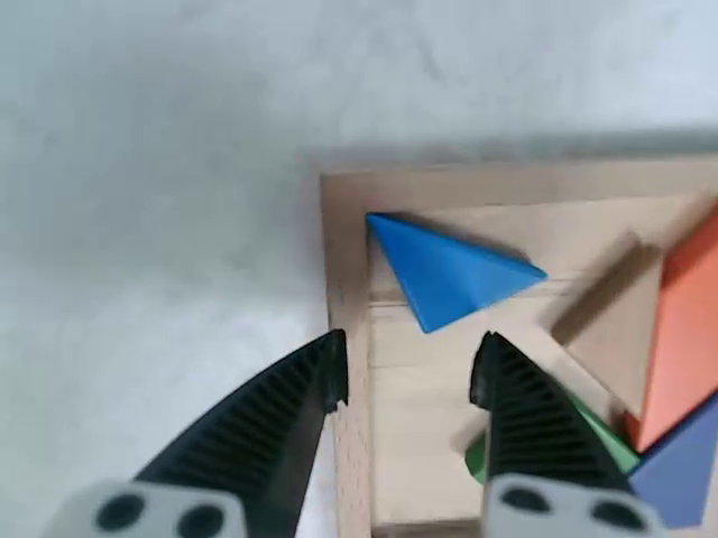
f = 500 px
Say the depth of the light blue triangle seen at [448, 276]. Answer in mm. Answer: 123
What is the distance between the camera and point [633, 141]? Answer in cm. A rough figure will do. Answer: 13
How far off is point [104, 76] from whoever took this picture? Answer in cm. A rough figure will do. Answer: 11
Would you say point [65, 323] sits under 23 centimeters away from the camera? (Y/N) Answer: Y.
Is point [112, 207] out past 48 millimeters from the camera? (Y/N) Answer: Y.
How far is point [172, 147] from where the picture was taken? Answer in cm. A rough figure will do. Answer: 12
